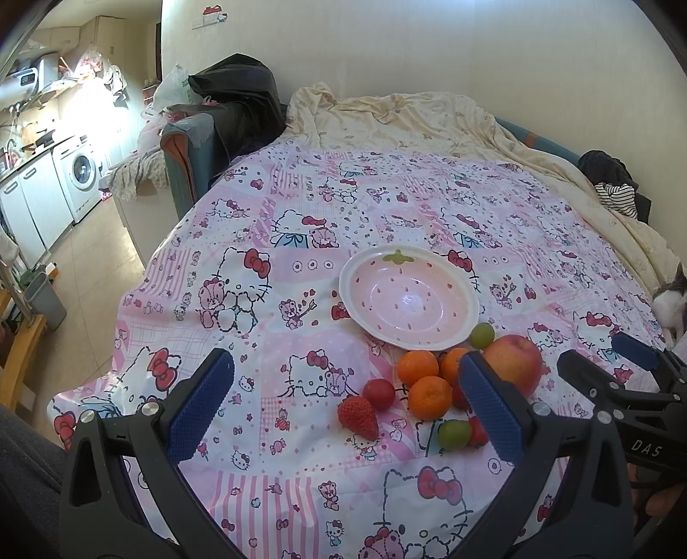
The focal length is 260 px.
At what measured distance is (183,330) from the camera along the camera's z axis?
26.9 centimetres

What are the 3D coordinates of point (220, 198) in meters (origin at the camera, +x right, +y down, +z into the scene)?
(-0.234, -0.145, 0.443)

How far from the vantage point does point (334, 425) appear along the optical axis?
0.221 meters

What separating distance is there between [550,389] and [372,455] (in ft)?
0.770

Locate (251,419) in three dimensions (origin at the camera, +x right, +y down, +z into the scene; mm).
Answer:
(-88, 135, 212)

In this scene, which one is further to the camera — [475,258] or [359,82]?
[359,82]

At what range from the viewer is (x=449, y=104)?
4.169 ft

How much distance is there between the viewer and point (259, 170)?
1.749 ft

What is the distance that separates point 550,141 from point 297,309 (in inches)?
53.74

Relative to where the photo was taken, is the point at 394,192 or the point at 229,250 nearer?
the point at 229,250

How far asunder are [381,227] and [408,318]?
0.192 m

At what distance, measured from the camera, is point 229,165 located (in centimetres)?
57.0

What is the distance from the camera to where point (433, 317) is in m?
0.350

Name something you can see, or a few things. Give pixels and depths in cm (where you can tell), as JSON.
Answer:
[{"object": "cream blanket", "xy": [408, 116], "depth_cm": 125.0}, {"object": "cat", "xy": [672, 305]}, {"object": "dark bag", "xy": [241, 99], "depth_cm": 90.5}, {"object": "kitchen floor", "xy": [86, 258]}, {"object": "big red apple", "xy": [513, 363], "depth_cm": 22.0}, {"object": "pink strawberry-patterned plate", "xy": [466, 320], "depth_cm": 32.4}]

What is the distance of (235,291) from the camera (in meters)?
0.330

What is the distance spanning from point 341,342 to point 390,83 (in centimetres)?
166.4

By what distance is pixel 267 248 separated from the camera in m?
0.384

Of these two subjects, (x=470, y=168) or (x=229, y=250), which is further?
(x=470, y=168)
